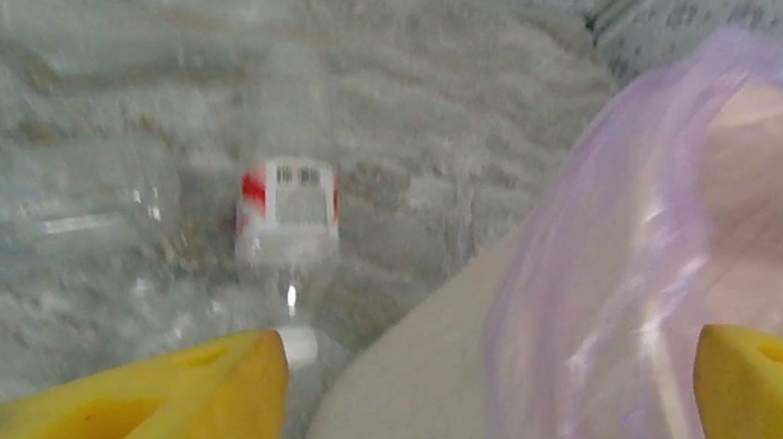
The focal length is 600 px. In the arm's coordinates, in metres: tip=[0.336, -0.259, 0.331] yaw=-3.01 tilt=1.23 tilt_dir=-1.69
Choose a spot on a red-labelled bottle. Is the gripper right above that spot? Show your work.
Red-labelled bottle: at (288, 212)
Going straight down, the gripper lands: below the image
Error right in the image ≈ 0.020 m
Error up in the image ≈ 0.168 m
Image right, in the arm's axes = (cos(yaw), sin(yaw)) = (cos(-3.01), sin(-3.01)) = (-0.991, -0.131)
Image up, in the arm's axes = (-sin(yaw), cos(yaw)) = (0.131, -0.991)
Move = error right * image right + error up * image up = 0.020 * (-0.991, -0.131) + 0.168 * (0.131, -0.991) = (0.002, -0.169) m
New position = tip + move = (0.336, -0.259) + (0.002, -0.169) = (0.338, -0.428) m
Distance to move = sqrt(0.002^2 + (-0.169)^2) = 0.169 m
Lined up (within 0.02 m)? 0.169 >= 0.02, so no
